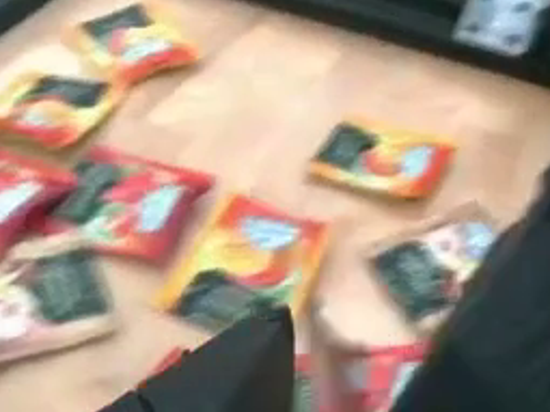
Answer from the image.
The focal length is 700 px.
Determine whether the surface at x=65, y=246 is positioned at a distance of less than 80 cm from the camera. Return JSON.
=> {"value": true}
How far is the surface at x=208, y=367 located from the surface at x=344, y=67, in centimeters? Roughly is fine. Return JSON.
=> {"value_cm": 42}
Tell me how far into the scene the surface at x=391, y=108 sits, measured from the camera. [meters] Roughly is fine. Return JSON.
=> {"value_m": 0.45}
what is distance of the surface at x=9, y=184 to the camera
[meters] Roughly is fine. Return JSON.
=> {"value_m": 0.38}
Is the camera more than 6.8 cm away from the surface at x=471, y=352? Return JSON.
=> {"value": true}
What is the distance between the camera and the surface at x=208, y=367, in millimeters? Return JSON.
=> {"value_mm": 83}
